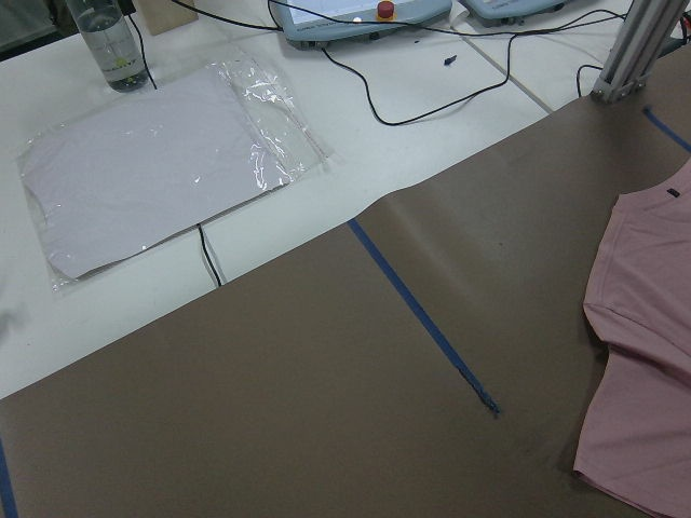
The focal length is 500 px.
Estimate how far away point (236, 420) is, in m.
0.458
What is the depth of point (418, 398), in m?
0.460
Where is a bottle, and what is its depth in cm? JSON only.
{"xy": [99, 18], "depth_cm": 74.5}
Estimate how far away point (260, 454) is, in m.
0.442
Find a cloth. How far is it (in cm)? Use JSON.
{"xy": [634, 447], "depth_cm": 42.9}
